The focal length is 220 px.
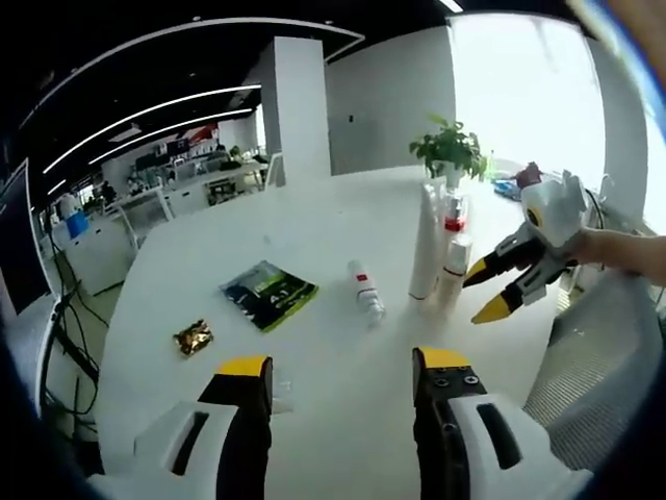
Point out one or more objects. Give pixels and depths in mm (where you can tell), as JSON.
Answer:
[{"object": "red collar", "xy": [455, 217], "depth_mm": 256}, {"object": "gold foil packet", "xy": [194, 338], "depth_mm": 262}, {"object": "clear cap", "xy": [453, 266]}, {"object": "red label", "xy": [361, 277], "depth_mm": 337}, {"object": "white table", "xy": [312, 229], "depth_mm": 578}, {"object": "tall white tube", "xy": [423, 244], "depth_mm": 239}]

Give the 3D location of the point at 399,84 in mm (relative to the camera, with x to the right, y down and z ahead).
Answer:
(808, -2164, 2219)

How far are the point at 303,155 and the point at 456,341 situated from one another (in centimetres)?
291.7

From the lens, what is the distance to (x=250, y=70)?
297.7cm

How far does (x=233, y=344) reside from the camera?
0.261 meters

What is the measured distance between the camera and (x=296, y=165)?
2.733m

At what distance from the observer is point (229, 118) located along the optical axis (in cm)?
440.1

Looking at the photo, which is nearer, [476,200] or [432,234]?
[432,234]

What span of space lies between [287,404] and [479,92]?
2806 millimetres

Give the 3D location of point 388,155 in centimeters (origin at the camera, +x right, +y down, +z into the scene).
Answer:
(71.4, -131.4, 283.0)

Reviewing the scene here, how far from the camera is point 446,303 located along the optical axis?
0.853 feet

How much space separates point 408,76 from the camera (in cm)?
206.1

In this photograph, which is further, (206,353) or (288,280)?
(288,280)

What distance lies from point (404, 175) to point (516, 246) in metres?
1.125

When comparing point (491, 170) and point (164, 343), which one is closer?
point (164, 343)

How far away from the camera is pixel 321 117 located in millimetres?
2636

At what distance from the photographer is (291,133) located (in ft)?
8.268

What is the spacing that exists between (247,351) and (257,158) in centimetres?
376.5
